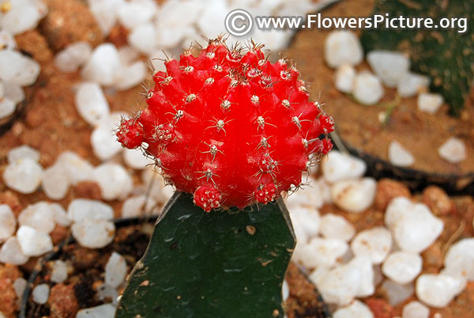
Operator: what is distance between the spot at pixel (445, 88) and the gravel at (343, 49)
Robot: I get 1.2 inches.
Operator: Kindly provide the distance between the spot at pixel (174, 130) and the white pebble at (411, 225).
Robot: approx 3.3 inches
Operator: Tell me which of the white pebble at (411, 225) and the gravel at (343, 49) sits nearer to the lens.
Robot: The white pebble is the nearer one.
